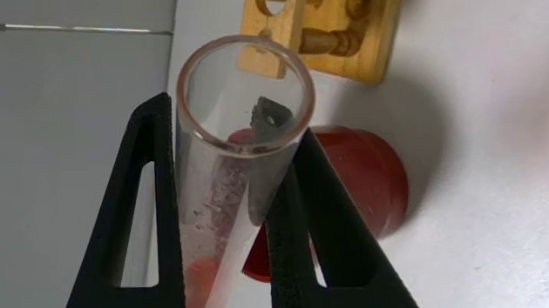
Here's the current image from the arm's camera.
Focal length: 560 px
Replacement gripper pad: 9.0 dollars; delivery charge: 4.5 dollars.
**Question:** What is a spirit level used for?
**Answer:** A spirit level is used to check whether a surface is level or plumb.

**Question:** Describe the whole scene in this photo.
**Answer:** A black gripper is seen from above a pale surface, with a clear, open-topped cylinder between its fingers. A rounded red object sits behind the gripper, and a light-brown wooden item is near the top of the view.

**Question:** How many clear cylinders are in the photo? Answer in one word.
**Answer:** One

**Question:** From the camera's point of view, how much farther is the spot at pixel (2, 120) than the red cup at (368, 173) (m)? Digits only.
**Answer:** 0.086

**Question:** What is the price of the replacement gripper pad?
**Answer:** The replacement gripper pad costs 9.0 dollars.

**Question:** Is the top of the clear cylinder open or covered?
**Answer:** The top of the clear cylinder is open.

